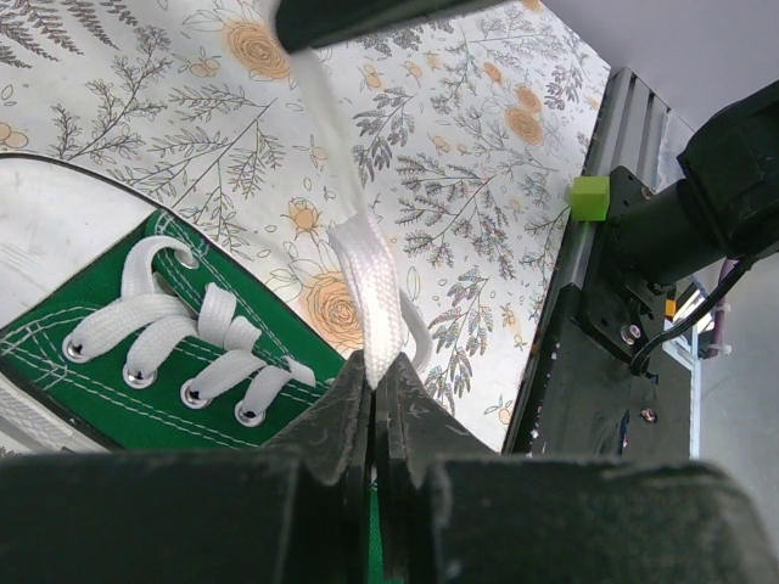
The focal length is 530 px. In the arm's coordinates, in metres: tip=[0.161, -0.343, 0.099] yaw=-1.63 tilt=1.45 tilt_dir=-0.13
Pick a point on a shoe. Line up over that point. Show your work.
Shoe: pixel (101, 325)
Spot straight below the gripper: (279, 443)
Error right in the picture ≈ -0.074 m
Error up in the picture ≈ 0.011 m
Picture right, in the arm's axes = (cos(yaw), sin(yaw)) = (cos(-1.63), sin(-1.63)) = (-0.059, -0.998)
Picture up, in the arm's axes = (-sin(yaw), cos(yaw)) = (0.998, -0.059)
Move = error right * picture right + error up * picture up = -0.074 * (-0.059, -0.998) + 0.011 * (0.998, -0.059) = (0.015, 0.073) m
Goal = tip + move = (0.161, -0.343) + (0.015, 0.073) = (0.176, -0.270) m
Length of the move = sqrt(0.015^2 + 0.073^2) = 0.075 m
Lined up to begin with (within 0.02 m)? 0.075 >= 0.02, so no
